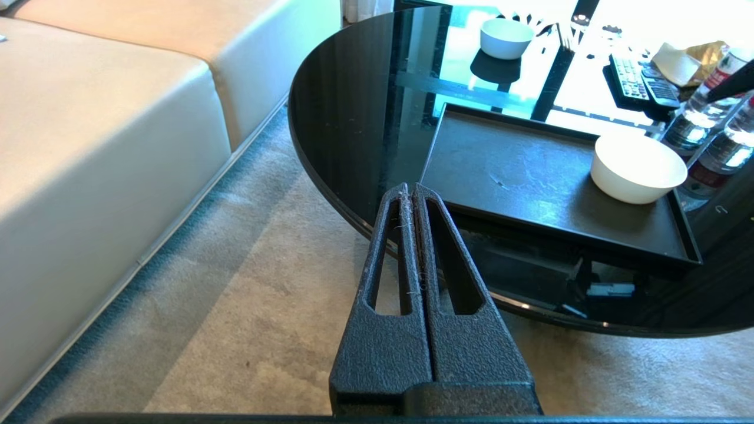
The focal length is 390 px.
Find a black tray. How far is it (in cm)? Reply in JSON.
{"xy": [506, 168], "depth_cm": 57.1}
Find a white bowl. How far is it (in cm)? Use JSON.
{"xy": [640, 171], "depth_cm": 55.0}
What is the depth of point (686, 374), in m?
0.824
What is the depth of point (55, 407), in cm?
72.3
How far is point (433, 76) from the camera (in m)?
0.762
